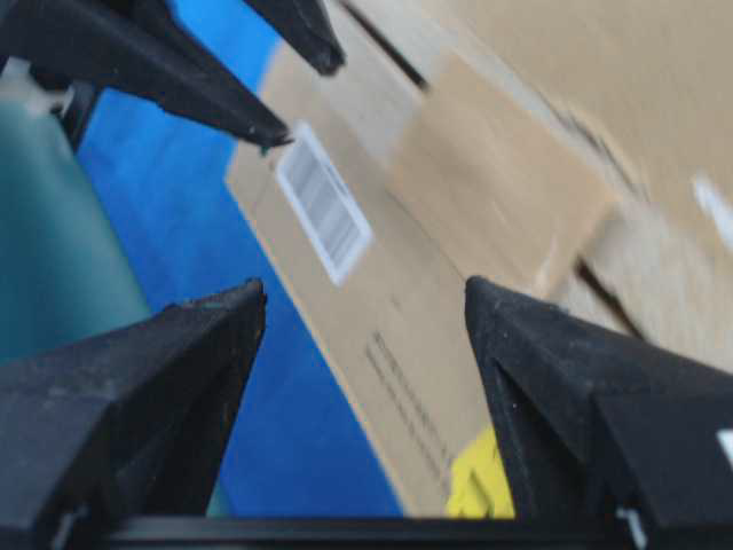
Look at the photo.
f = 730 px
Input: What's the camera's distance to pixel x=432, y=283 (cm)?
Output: Around 23.4 centimeters.
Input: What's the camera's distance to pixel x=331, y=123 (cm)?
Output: Around 26.9 centimeters.
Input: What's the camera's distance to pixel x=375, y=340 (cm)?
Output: Around 25.3 centimeters.
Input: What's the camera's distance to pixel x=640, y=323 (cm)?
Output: Around 18.3 centimeters.
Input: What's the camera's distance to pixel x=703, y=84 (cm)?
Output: Around 17.4 centimeters.
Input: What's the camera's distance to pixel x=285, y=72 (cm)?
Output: Around 28.8 centimeters.
